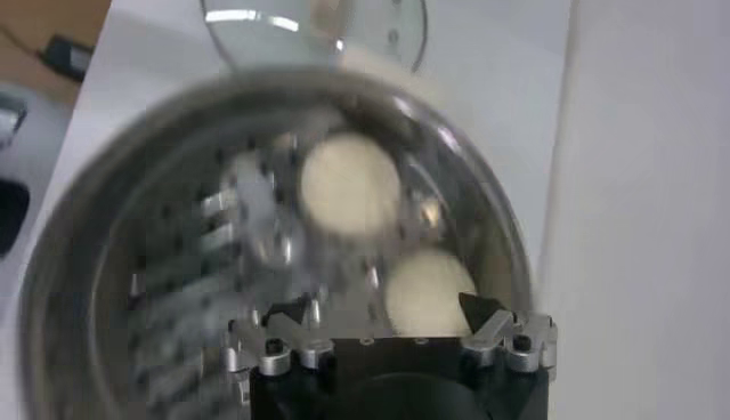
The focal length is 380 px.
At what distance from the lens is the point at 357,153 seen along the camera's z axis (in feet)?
0.894

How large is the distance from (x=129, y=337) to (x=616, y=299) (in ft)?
1.704

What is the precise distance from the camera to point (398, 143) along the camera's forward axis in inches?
11.29

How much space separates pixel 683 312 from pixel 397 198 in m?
0.405

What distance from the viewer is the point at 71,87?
103.9 cm

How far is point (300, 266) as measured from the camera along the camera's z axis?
0.940 feet

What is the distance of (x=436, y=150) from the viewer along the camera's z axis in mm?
271

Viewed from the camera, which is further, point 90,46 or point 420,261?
point 90,46

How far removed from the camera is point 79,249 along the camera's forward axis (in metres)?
0.212

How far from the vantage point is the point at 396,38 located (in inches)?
19.50

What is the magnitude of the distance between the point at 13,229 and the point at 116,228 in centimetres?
77.8

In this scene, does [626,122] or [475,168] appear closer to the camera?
[475,168]

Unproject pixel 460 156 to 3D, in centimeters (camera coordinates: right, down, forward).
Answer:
(6.4, -4.2, 26.2)

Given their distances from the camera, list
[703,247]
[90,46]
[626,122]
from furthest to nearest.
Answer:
[90,46], [626,122], [703,247]

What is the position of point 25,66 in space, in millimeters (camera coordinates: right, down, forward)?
(-931, -408, 1014)

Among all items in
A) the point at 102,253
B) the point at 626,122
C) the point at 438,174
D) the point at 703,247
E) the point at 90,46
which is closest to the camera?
the point at 102,253

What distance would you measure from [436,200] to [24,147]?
0.933m

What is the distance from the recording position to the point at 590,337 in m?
0.472

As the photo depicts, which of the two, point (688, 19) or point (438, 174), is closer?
point (438, 174)

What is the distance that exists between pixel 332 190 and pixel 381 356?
137 mm

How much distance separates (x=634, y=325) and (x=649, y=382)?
6.8 cm

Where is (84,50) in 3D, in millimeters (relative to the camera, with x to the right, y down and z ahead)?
(-805, -472, 1057)

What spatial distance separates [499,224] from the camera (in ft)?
0.893
